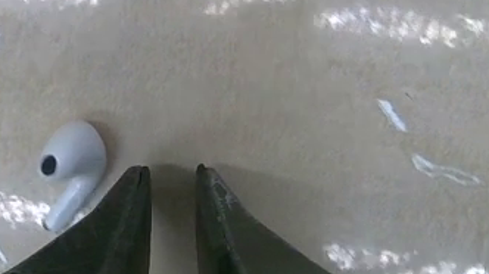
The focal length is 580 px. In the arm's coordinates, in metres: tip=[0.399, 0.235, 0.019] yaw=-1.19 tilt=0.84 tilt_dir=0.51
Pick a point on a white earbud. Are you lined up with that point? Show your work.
White earbud: at (72, 156)
Going straight down, the gripper lands at: (175, 177)
Error right in the picture ~ -0.025 m
Error up in the picture ~ 0.006 m
Picture right, in the arm's axes = (cos(yaw), sin(yaw)) = (cos(-1.19), sin(-1.19)) = (0.372, -0.928)
Picture up, in the arm's axes = (-sin(yaw), cos(yaw)) = (0.928, 0.372)
Move = error right * picture right + error up * picture up = -0.025 * (0.372, -0.928) + 0.006 * (0.928, 0.372) = (-0.004, 0.025) m
Goal = tip + move = (0.399, 0.235) + (-0.004, 0.025) = (0.395, 0.260) m
Length of the move = sqrt((-0.004)**2 + 0.025**2) = 0.025 m
Lined up (within 0.02 m)? 0.025 >= 0.02, so no
